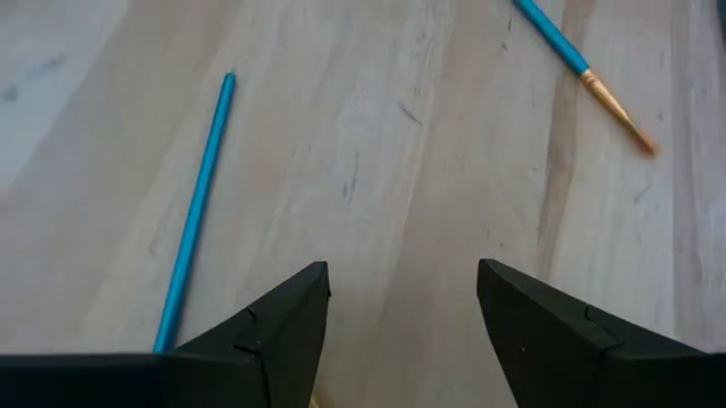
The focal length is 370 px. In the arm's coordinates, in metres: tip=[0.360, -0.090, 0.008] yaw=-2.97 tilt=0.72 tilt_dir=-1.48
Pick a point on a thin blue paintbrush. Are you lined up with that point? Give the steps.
Thin blue paintbrush: pixel (190, 236)
Spot straight below the gripper: (391, 282)
Offset right in the image ≈ -0.071 m
Offset up in the image ≈ 0.015 m
Image right, in the arm's axes = (cos(yaw), sin(yaw)) = (cos(-2.97), sin(-2.97)) = (-0.985, -0.171)
Image up, in the arm's axes = (-sin(yaw), cos(yaw)) = (0.171, -0.985)
Move = offset right · image right + offset up · image up = -0.071 · (-0.985, -0.171) + 0.015 · (0.171, -0.985) = (0.072, -0.003) m
New position = tip + move = (0.360, -0.090) + (0.072, -0.003) = (0.432, -0.093) m
Length of the move = √(0.072² + (-0.003)²) = 0.072 m
Lined up (within 0.02 m)? 0.072 ≥ 0.02, so no
